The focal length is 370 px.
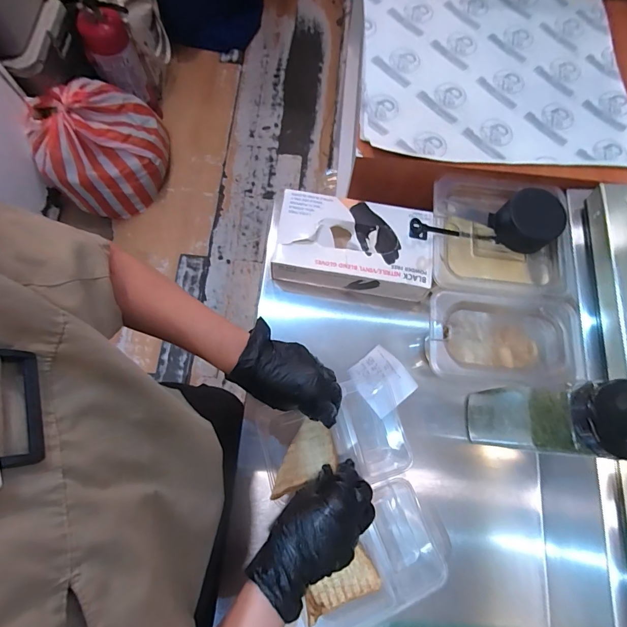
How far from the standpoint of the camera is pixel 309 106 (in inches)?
65.50

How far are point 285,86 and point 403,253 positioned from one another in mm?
1535

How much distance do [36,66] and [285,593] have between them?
1538 millimetres

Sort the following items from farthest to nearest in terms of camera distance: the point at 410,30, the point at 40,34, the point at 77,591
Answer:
the point at 40,34 > the point at 410,30 > the point at 77,591

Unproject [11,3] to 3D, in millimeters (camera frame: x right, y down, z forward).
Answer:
(-871, -895, 1077)

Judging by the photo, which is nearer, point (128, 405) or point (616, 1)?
point (128, 405)

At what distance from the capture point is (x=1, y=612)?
0.143 m

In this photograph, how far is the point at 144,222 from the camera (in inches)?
57.11

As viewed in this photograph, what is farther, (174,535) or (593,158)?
(593,158)

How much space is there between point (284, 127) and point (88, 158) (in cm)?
79.2

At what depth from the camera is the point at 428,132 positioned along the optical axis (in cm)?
48.0

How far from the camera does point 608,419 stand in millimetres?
301

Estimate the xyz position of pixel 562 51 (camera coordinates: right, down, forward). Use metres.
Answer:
(0.353, -0.373, 0.530)

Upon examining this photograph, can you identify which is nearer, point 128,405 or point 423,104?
point 128,405

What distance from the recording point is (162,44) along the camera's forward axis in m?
1.556

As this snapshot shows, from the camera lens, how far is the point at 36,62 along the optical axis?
3.727ft

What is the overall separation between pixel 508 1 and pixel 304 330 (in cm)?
57.5

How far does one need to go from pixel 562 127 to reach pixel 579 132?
22 mm

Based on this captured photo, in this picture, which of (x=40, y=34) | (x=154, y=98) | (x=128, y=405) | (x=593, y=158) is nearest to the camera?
(x=128, y=405)

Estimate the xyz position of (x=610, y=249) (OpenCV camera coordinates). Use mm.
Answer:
(332, -71, 417)

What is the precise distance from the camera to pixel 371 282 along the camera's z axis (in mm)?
493

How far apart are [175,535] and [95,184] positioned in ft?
4.431

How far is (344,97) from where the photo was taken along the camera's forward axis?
62.79 inches
